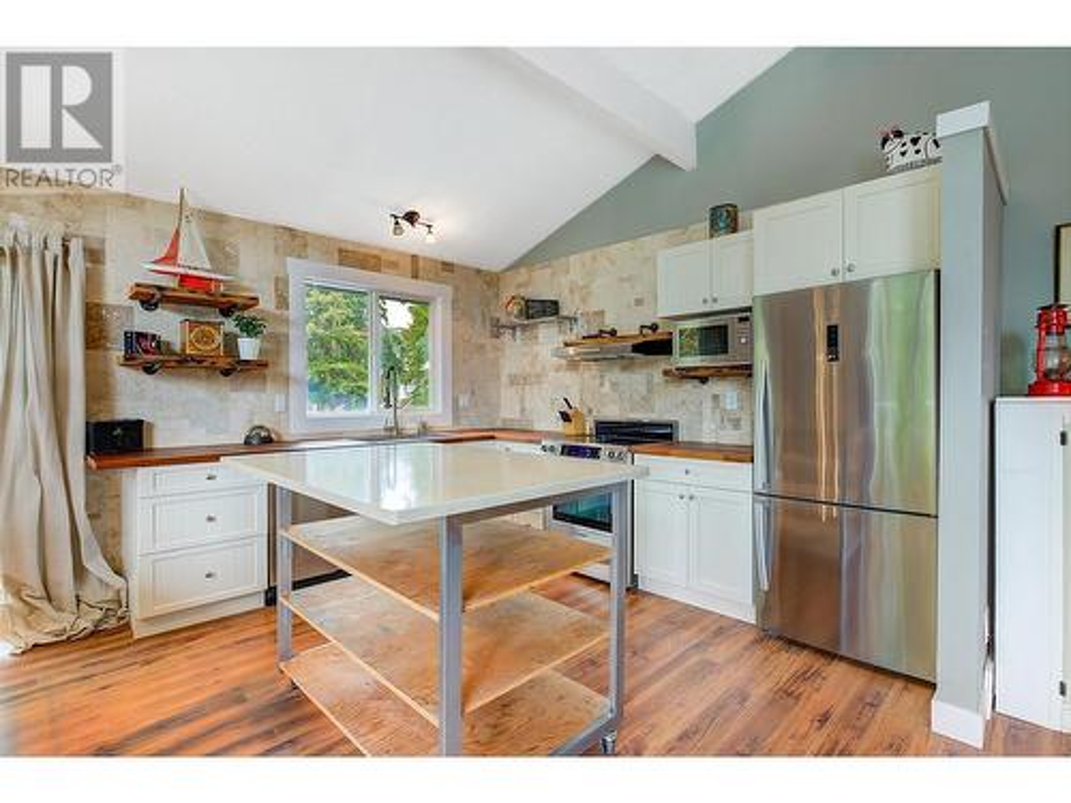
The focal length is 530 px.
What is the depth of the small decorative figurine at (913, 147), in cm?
231.3
